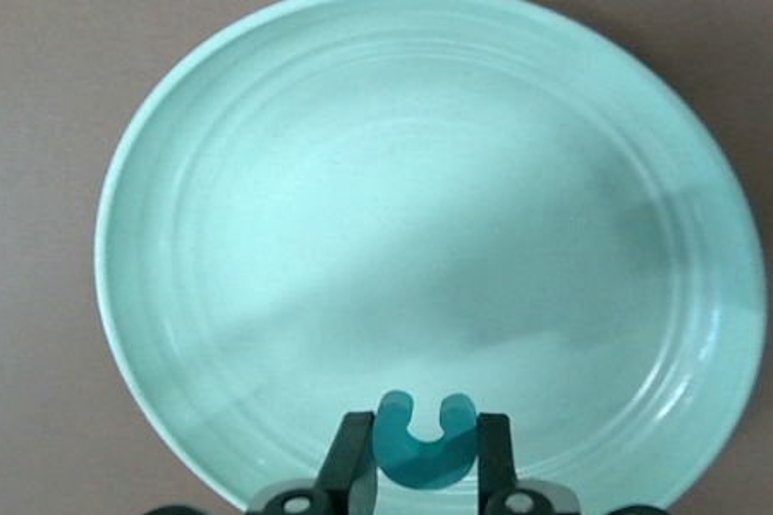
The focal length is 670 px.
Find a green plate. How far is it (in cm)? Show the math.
Location: (253, 212)
Edges: (95, 236), (761, 262)
Apparent size = sqrt((761 - 95)^2 + (262 - 236)^2) = 667 px
Real size: about 18.7 cm
Distance from the camera = focal length * real size / apparent size = 670 * 18.7 / 667 = 18.8 cm
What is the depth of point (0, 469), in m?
0.264
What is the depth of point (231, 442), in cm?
22.5
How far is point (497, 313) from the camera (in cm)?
21.1
